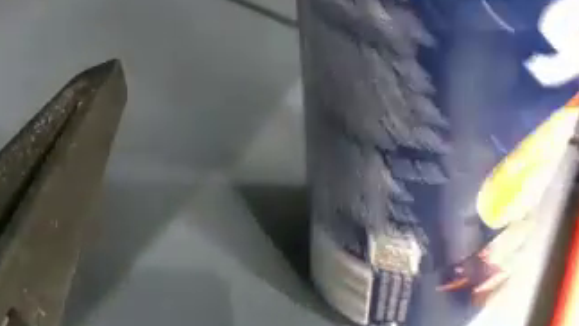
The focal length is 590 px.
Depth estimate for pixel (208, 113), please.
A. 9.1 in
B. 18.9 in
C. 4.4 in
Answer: A.
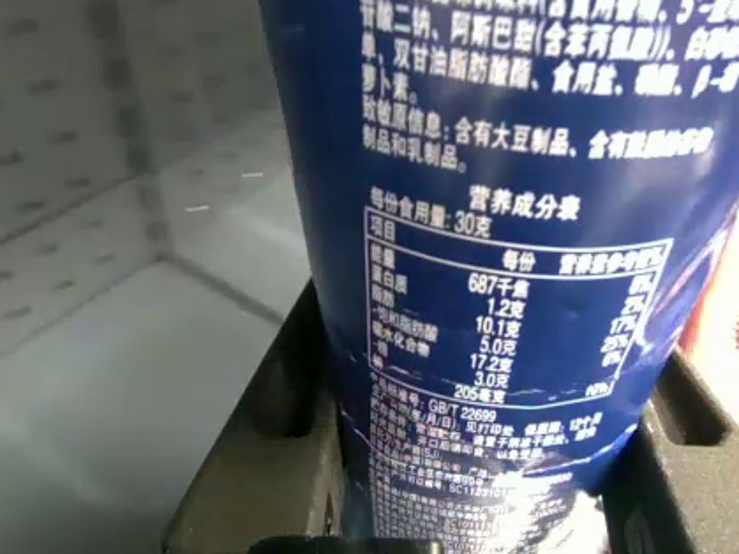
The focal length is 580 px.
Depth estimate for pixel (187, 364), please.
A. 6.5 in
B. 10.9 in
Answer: B.
